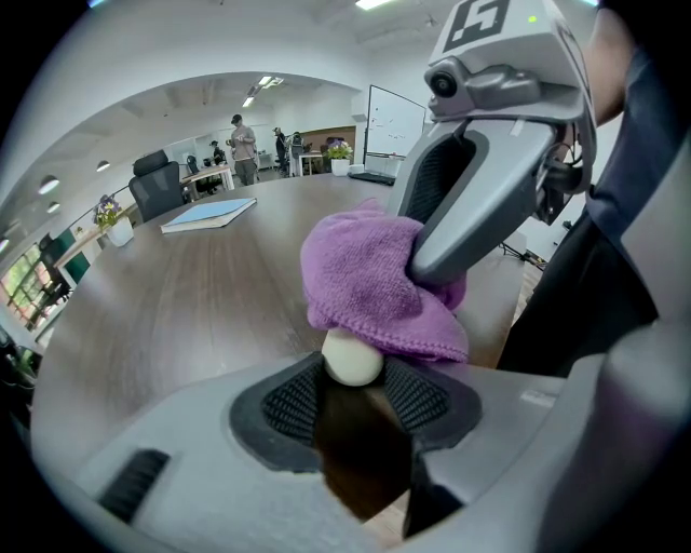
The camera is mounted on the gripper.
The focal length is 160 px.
- Can you tell how far the surface at (x=376, y=368) is from the camera? In inches, please.
- About 2.9 inches.
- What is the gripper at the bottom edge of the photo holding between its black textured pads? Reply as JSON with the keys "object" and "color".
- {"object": "smooth rounded egg-like object", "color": "off-white"}
- does the spot near (x=353, y=360) sit further than 6 inches away from the lens
Write 1 for yes and 0 for no.
- 0
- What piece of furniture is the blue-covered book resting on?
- The blue-covered book is resting on a brown wooden table.
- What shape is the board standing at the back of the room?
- The board is rectangular.
